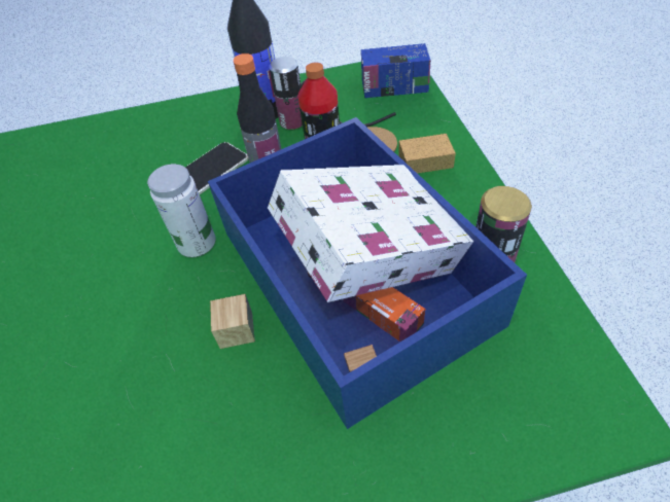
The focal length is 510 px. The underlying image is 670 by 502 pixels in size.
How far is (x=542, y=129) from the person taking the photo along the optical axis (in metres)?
2.036

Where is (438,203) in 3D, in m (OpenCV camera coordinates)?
(0.142, -0.065, 0.694)

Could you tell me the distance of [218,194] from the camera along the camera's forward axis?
2.402ft

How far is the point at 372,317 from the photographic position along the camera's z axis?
0.707 meters

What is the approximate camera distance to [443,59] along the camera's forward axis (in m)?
2.409

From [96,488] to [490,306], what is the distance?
51.2cm

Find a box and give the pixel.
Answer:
(365, 228)

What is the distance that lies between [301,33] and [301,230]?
235.6 cm

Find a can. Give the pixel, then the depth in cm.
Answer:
(286, 91), 93.2 cm

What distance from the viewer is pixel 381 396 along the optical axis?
0.617 meters

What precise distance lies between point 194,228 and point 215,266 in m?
0.073

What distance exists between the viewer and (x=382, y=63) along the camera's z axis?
99.9cm

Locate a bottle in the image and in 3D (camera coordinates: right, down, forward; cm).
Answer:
(249, 27), at (-14.9, -39.1, 87.9)

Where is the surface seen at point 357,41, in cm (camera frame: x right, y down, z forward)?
(11.6, -106.8, 256.8)

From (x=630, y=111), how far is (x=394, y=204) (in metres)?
1.877

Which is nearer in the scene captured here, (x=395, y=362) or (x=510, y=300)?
(x=395, y=362)

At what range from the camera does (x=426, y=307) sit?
726 millimetres

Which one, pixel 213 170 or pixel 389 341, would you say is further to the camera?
pixel 213 170

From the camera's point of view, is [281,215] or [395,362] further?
[281,215]

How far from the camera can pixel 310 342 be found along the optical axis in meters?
0.577
